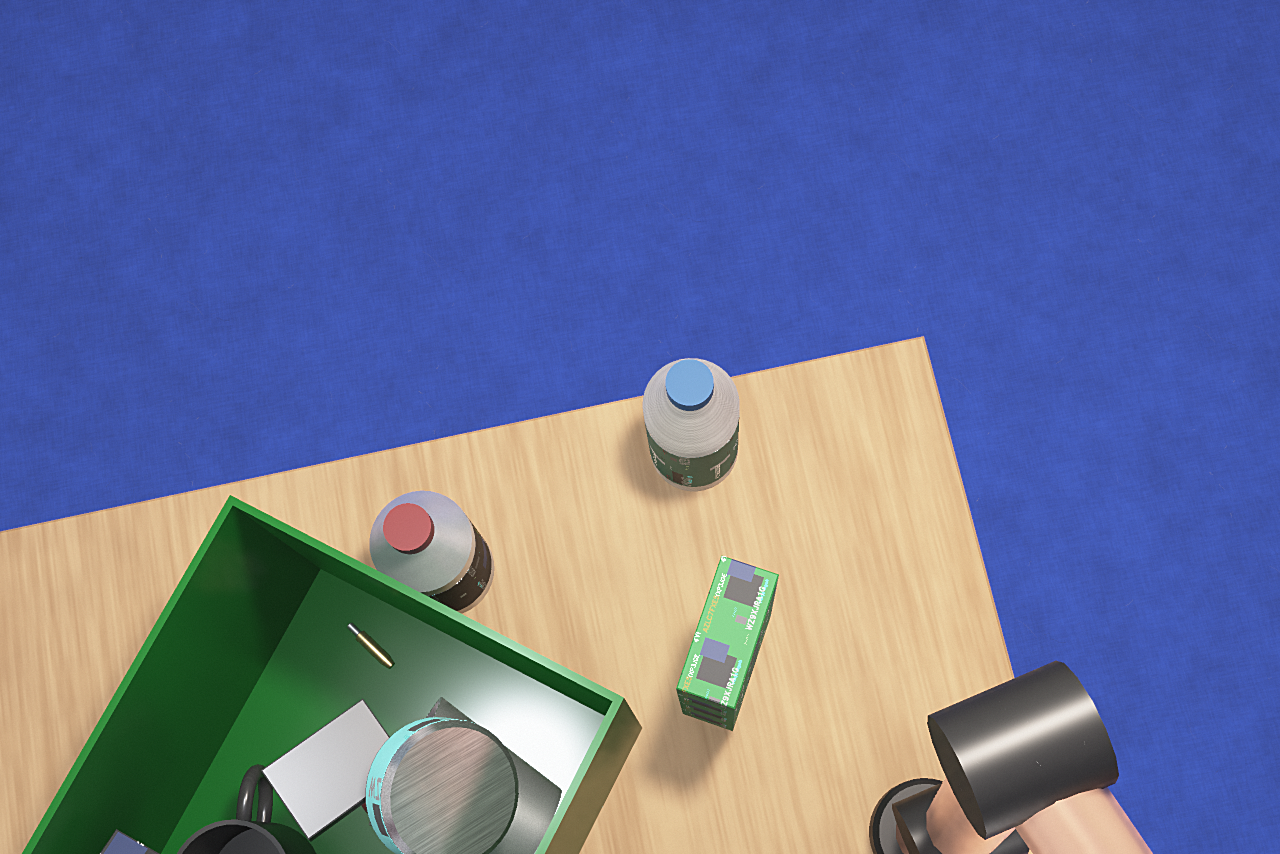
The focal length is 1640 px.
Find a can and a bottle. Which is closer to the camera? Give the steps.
Can: pixel (442, 789), depth ≈ 93.6 cm
Bottle: pixel (692, 423), depth ≈ 103.6 cm
Depths: 93.6 < 103.6
Closer: can
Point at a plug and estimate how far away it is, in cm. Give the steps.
Position in the image: (371, 646)
Edges: (348, 624), (392, 666)
Apparent span = √((392 - 348)² + (666 - 624)²) = 61 px
Real span ≈ 4.4 cm
Distance from the camera = focal length · real span / apparent span = 1640 · 4.4 / 61 = 118.3 cm
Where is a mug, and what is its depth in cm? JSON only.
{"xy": [243, 836], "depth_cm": 111.6}
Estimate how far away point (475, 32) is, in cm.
217.6
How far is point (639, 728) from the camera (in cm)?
110.8
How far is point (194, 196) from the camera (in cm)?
213.5
